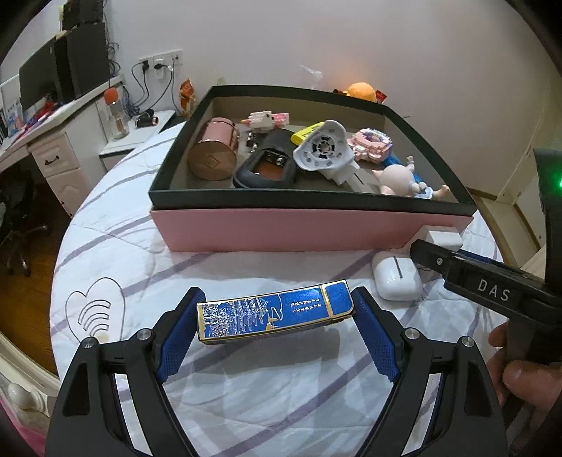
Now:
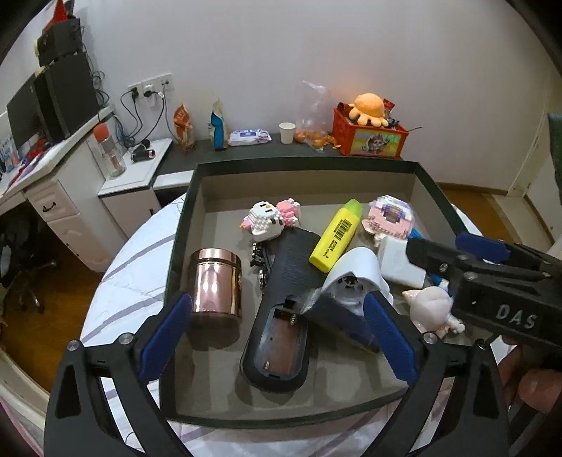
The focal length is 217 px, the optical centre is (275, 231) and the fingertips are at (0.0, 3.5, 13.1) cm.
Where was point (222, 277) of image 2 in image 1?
[225, 129]
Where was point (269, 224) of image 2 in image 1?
[264, 116]
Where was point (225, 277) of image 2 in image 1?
[227, 130]
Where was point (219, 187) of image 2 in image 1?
[226, 104]
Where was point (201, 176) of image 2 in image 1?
[213, 96]
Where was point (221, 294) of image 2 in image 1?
[223, 136]
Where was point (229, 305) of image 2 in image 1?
[228, 144]
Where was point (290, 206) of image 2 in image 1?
[281, 114]
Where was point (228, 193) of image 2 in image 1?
[232, 111]
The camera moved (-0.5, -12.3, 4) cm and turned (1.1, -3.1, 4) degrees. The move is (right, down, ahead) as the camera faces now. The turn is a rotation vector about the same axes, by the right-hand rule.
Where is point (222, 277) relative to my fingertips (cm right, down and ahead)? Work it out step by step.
Same point in image 1: (225, 129)
Lens distortion: too large to triangulate
Depth ≈ 15.1 cm
Right of the camera ≈ -3.8 cm
Down from the camera ≈ 3.4 cm
From the fingertips = (right, down, depth) - fingertips = (-3.8, 3.4, 15.1) - (0.0, 3.5, 13.1) = (-3.8, -0.1, 2.0) cm
Would the fingertips close on that exact spot? no
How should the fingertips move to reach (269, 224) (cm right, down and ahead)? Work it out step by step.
Same point in image 1: (264, 116)
Lens distortion: too large to triangulate
Depth ≈ 19.7 cm
Right of the camera = (x - centre x) * depth / focal length = (269 - 275) * 19.7 / 217 = -0.5 cm
Down from the camera = (y - centre y) * depth / focal length = (224 - 231) * 19.7 / 217 = -0.6 cm
From the fingertips = (right, down, depth) - fingertips = (-0.5, -0.6, 19.7) - (0.0, 3.5, 13.1) = (-0.5, -4.1, 6.6) cm
Would the fingertips close on that exact spot? no
